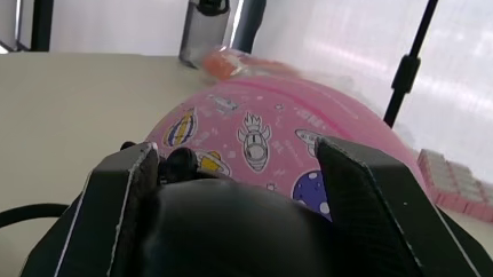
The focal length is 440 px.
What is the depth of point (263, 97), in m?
0.225
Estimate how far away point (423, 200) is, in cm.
6.6
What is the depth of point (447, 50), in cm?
80.0
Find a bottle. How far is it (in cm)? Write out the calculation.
Position in the image: (207, 15)
Edge pixels: (186, 11), (227, 19)
Size in the image = sqrt((227 - 186)^2 + (19 - 11)^2) = 42 px
Actual size ≈ 8.5 cm
Depth = focal length * actual size / size in the image = 440 * 8.5 / 42 = 89.0 cm
